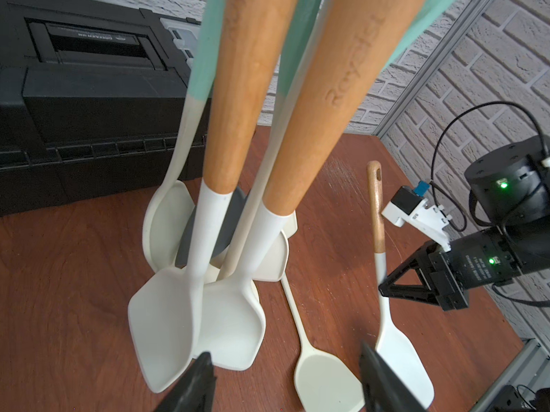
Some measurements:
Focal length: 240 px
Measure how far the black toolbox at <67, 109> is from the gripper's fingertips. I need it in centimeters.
33.0 cm.

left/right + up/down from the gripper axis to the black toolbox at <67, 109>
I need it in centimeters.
23.7 cm left and 7.2 cm up.

